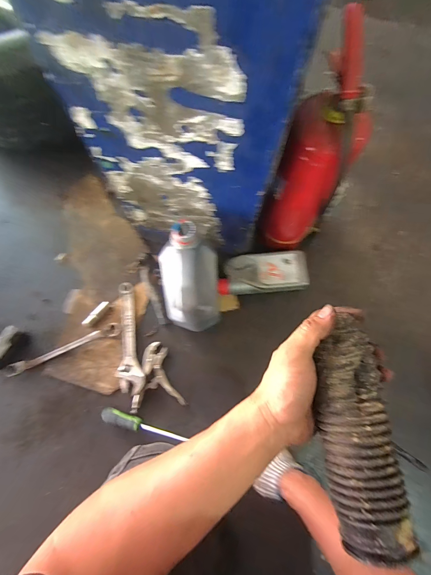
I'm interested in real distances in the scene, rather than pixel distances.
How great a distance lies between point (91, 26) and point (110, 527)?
0.474 m

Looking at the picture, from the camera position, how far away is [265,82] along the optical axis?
11.08 inches

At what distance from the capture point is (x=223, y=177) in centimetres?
45.7

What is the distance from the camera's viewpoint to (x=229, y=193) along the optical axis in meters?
0.495

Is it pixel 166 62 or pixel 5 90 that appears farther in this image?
pixel 5 90

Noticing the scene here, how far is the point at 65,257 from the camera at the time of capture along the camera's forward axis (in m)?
0.804

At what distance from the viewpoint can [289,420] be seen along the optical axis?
264mm

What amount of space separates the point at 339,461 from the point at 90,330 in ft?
2.144

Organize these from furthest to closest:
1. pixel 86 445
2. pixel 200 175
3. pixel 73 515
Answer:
pixel 86 445, pixel 200 175, pixel 73 515

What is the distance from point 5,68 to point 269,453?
0.947 meters

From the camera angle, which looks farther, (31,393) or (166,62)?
(31,393)

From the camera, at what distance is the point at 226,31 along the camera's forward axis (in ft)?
0.818

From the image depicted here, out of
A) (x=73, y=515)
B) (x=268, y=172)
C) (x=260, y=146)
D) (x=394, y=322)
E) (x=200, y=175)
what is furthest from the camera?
(x=394, y=322)

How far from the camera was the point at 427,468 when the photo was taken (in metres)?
0.656

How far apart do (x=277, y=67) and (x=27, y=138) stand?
2.679ft

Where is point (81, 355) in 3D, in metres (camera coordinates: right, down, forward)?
(-0.352, 0.177, 0.724)

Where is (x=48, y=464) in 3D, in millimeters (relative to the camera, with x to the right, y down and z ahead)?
(-420, 446, 696)

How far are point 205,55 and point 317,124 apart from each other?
9.69 inches

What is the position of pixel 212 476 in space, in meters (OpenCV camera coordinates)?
(-0.003, 0.176, 0.258)

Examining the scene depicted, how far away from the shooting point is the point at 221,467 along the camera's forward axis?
26.0 centimetres

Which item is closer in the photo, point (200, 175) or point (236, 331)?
point (200, 175)

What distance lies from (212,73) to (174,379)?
63.7 centimetres

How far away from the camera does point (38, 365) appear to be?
2.398ft
